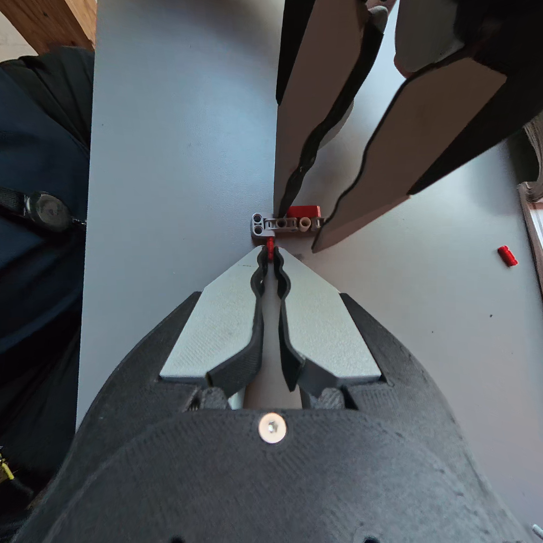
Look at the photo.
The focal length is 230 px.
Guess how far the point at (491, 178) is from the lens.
176 mm.
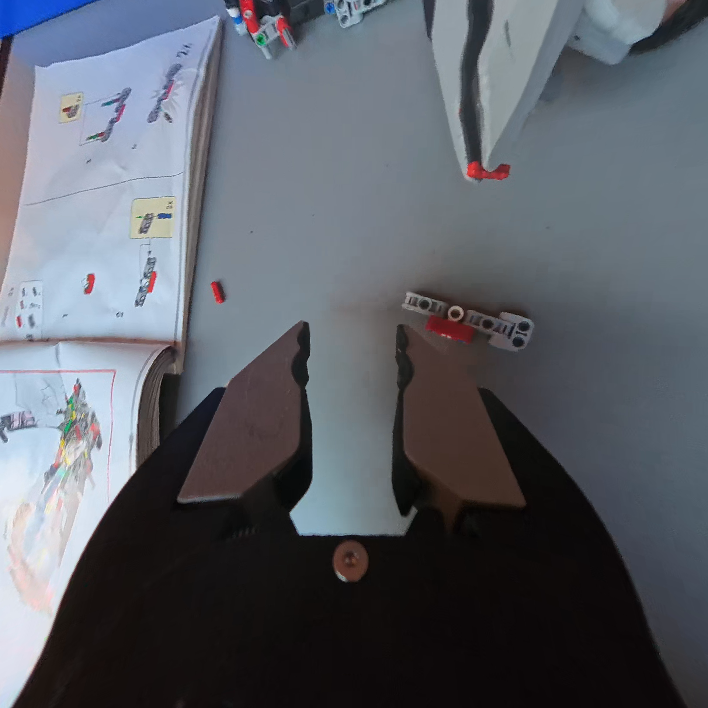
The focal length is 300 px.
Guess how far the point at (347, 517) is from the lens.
160 mm.
